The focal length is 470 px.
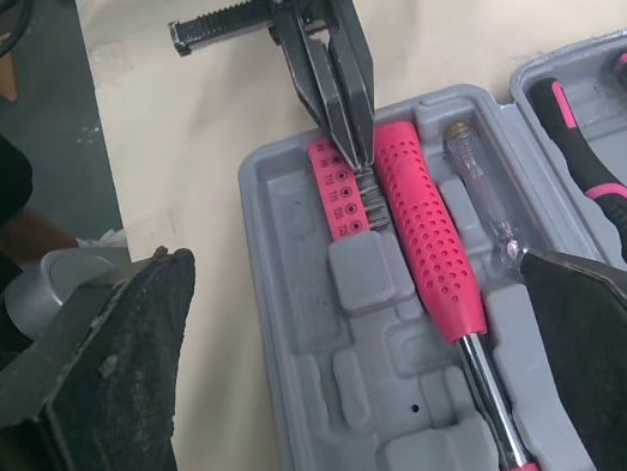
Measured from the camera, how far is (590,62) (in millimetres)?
206

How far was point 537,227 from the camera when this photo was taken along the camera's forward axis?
174 millimetres

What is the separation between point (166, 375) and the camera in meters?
0.080

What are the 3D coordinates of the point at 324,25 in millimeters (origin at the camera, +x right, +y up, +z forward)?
(5, 90, 200)

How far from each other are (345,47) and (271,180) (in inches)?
2.64

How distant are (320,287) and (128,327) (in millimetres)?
132

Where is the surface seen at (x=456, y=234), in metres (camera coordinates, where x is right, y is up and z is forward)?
(0.056, 0.000, 0.185)

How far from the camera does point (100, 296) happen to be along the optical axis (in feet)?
0.228

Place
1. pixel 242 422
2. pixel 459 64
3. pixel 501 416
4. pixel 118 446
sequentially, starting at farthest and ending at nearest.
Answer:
pixel 459 64
pixel 242 422
pixel 501 416
pixel 118 446

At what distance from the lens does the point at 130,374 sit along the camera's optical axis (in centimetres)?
6.7

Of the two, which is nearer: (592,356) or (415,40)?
(592,356)

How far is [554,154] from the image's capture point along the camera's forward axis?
185mm

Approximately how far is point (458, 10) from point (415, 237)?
173 mm

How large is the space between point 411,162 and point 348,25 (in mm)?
61

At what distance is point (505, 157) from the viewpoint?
0.187 metres

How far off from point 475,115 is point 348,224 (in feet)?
0.240

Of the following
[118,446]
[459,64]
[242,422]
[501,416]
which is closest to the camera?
[118,446]

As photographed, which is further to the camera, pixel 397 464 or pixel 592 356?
pixel 397 464

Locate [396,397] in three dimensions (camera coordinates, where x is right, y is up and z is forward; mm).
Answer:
(30, -58, 168)

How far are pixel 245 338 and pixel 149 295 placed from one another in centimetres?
14.6

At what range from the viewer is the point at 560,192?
17.9 cm

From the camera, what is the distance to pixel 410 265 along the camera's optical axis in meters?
0.184

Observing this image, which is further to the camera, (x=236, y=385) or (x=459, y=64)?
(x=459, y=64)
